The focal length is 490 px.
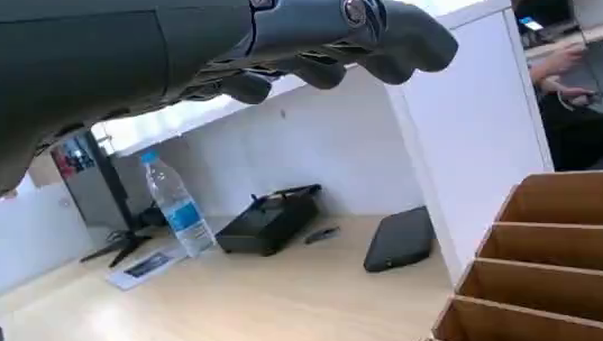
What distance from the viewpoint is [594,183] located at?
25.0 centimetres

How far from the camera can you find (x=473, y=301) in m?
0.246

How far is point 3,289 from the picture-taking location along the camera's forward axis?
4.730ft

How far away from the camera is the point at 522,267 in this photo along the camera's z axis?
242 mm
